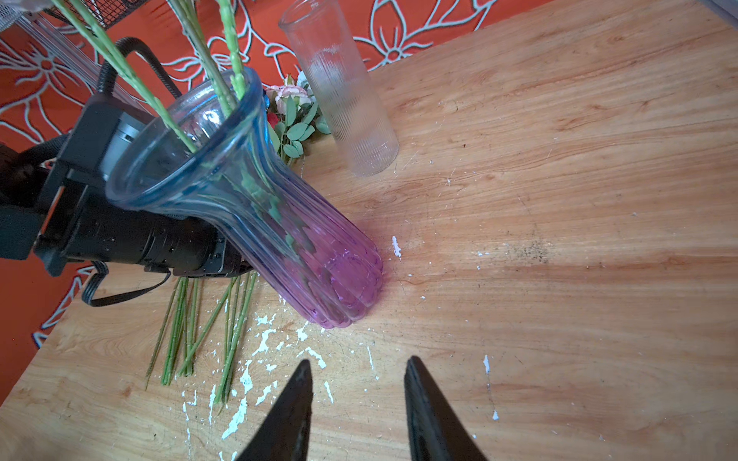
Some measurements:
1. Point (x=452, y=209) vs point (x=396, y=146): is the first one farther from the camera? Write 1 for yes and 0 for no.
0
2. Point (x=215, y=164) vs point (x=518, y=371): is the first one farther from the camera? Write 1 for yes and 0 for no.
0
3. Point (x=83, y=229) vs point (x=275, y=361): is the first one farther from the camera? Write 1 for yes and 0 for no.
0
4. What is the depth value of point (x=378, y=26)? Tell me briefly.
519 mm, roughly.
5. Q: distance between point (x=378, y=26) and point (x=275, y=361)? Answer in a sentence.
I'd say 580 mm.
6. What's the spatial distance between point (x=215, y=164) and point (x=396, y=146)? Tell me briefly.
Somewhere around 304 mm.
